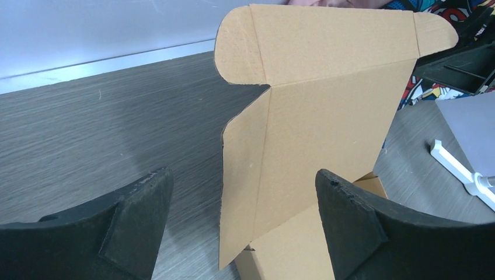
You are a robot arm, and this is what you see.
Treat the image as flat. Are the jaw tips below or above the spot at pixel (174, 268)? above
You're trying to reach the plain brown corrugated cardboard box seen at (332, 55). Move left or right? right
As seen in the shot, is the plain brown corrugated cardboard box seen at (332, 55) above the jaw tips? yes
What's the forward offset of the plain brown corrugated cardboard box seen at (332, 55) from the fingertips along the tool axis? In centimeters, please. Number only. 12.1
